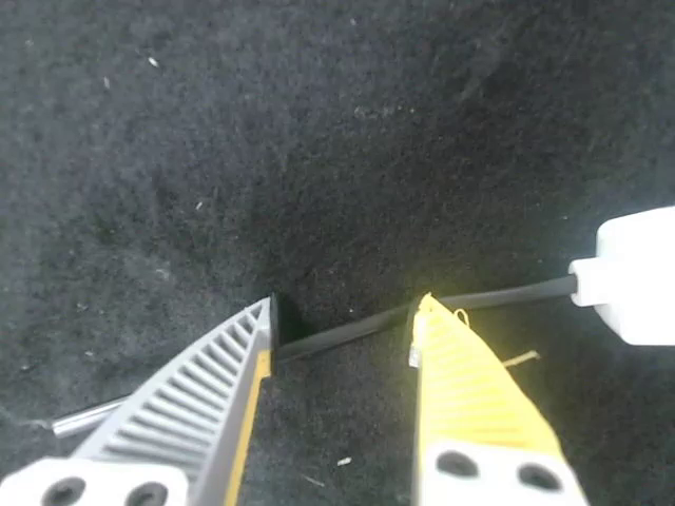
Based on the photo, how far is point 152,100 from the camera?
0.134 meters

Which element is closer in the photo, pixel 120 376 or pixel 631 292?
pixel 631 292

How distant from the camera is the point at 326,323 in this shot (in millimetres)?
146

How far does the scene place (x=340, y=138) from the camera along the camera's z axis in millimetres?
136

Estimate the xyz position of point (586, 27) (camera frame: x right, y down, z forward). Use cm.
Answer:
(7.1, -5.9, 13.0)

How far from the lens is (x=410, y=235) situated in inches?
5.54

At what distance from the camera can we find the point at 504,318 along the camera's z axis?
146mm

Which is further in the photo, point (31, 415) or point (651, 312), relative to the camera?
point (31, 415)

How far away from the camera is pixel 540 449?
79 millimetres

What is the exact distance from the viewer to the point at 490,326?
14.6 centimetres

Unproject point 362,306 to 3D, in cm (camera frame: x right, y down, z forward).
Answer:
(1.1, 1.8, 14.4)

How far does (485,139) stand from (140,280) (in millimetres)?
108

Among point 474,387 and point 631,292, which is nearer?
point 474,387

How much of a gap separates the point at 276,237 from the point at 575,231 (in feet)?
0.285

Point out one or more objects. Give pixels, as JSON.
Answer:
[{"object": "cable", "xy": [496, 298]}]

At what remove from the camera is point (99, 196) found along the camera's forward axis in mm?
139

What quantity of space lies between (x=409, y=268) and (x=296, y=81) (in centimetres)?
6.2

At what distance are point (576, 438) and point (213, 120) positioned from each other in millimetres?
148
